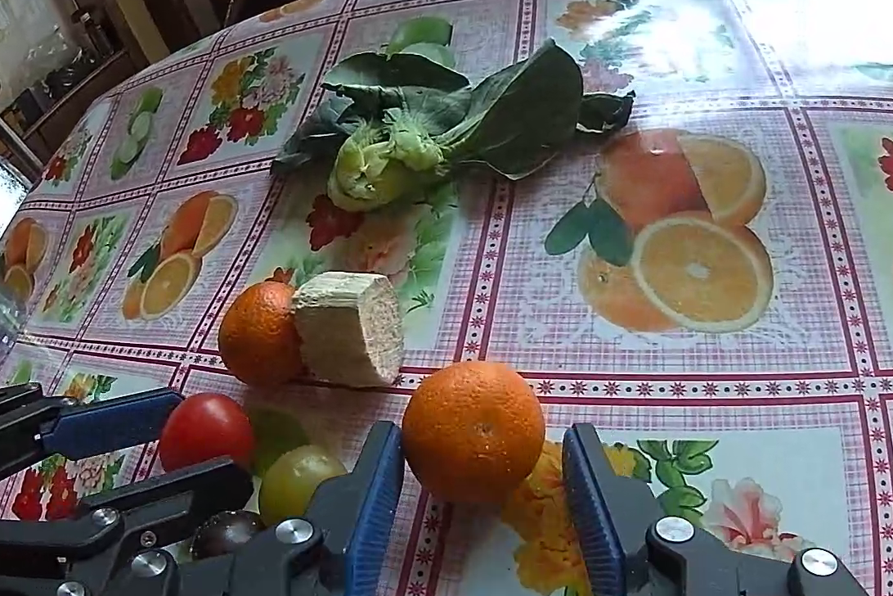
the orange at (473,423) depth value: 11 cm
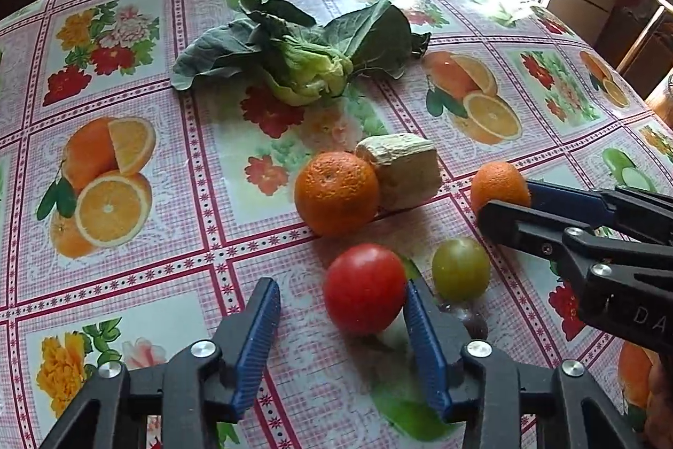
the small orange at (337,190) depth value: 13 cm
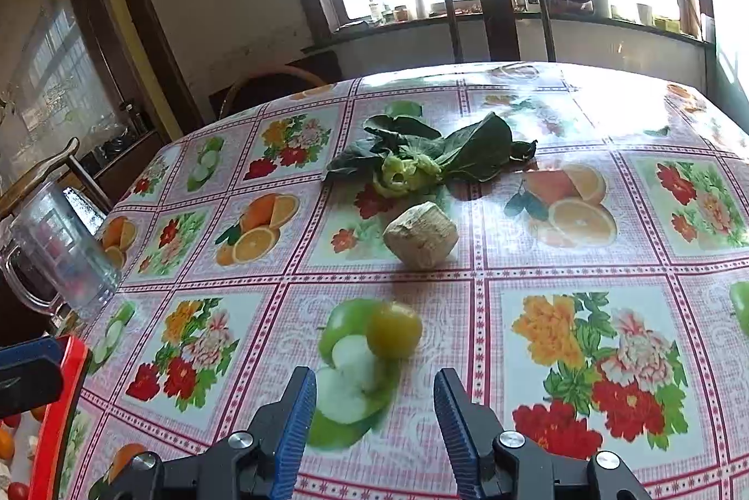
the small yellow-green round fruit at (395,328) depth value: 15 cm
